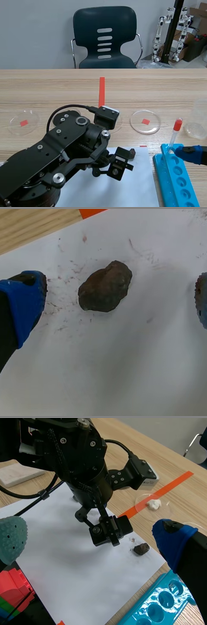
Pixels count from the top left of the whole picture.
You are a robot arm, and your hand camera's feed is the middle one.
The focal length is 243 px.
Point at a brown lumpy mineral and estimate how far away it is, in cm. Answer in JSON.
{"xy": [105, 287], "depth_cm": 11.0}
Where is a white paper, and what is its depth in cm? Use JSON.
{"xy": [147, 374], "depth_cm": 14.2}
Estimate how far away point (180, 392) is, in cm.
14.4
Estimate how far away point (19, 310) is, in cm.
10.3
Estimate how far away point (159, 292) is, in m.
0.129
